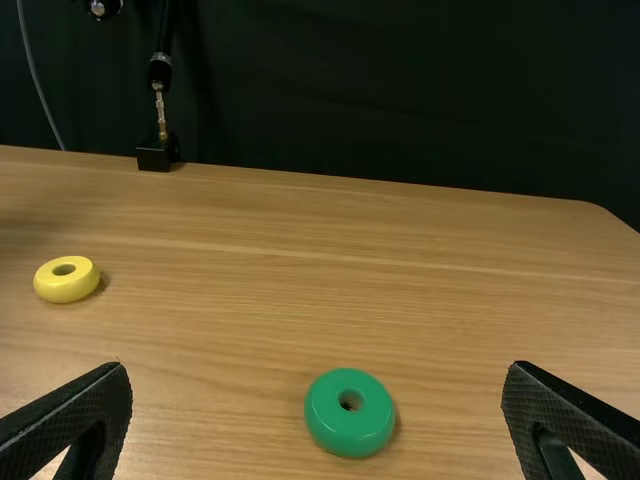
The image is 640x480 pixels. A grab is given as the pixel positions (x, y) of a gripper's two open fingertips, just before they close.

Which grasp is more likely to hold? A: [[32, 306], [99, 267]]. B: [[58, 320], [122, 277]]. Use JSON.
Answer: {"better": "A", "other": "slips"}

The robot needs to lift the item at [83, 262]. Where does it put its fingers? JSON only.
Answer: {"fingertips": [[21, 298], [113, 273]]}

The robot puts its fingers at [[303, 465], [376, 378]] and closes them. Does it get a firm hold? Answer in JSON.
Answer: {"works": true}

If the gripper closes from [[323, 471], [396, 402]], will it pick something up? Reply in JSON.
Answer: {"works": true}

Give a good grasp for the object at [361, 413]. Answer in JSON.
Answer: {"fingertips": [[289, 402], [408, 438]]}

